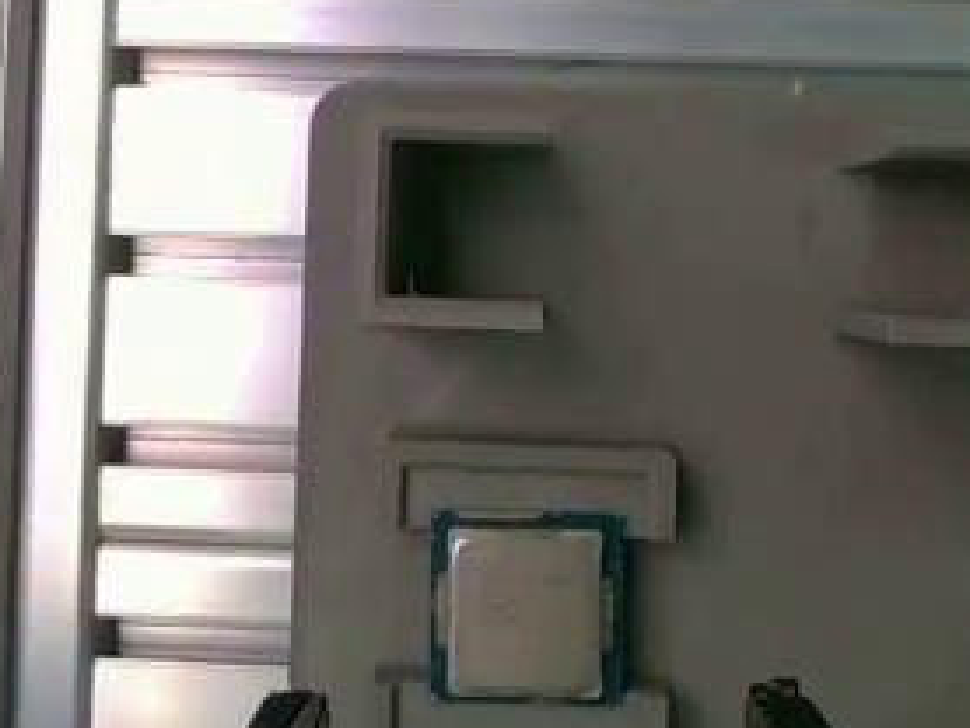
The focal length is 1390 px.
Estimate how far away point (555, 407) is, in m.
0.281
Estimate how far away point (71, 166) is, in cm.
29.2
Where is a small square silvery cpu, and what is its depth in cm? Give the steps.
Location: (534, 589)
Edges: (432, 607), (621, 607)
Span in pixels = 621 - 432 = 189 px
True span ≈ 3.6 cm
Depth = focal length * true span / span in pixels = 1390 * 3.6 / 189 = 26.5 cm
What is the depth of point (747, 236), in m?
0.281
